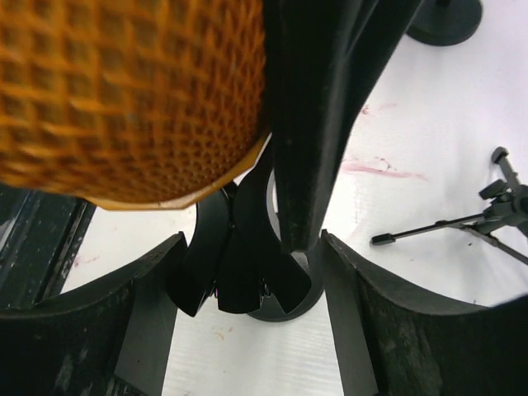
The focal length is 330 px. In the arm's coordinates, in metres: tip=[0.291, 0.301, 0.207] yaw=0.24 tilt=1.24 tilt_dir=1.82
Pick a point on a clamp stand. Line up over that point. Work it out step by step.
Clamp stand: at (442, 22)
Going straight down, the gripper lands at: (253, 242)
Gap right in the picture ≈ 0.234 m
Gap up in the picture ≈ 0.329 m
Picture right, in the arm's axes = (cos(yaw), sin(yaw)) = (cos(0.24), sin(0.24)) = (0.971, 0.238)
Picture up, in the arm's axes = (-sin(yaw), cos(yaw)) = (-0.238, 0.971)
Move = gap right × picture right + gap up × picture up = 0.234 × (0.971, 0.238) + 0.329 × (-0.238, 0.971) = (0.149, 0.375) m
Target = tip + move = (0.291, 0.301) + (0.149, 0.375) = (0.440, 0.676) m
Distance to move = √(0.149² + 0.375²) = 0.404 m
Lined up before moving (within 0.02 m)? 0.404 ≥ 0.02, so no
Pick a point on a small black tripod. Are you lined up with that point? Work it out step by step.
Small black tripod: at (508, 208)
Going straight down, the gripper lands at: (253, 242)
Gap right in the picture ≈ 0.200 m
Gap up in the picture ≈ 0.050 m
Picture right, in the arm's axes = (cos(yaw), sin(yaw)) = (cos(0.24), sin(0.24)) = (0.971, 0.238)
Picture up, in the arm's axes = (-sin(yaw), cos(yaw)) = (-0.238, 0.971)
Move = gap right × picture right + gap up × picture up = 0.200 × (0.971, 0.238) + 0.050 × (-0.238, 0.971) = (0.182, 0.096) m
Target = tip + move = (0.291, 0.301) + (0.182, 0.096) = (0.473, 0.397) m
Distance to move = √(0.182² + 0.096²) = 0.206 m
Lined up (within 0.02 m)? 0.206 ≥ 0.02, so no
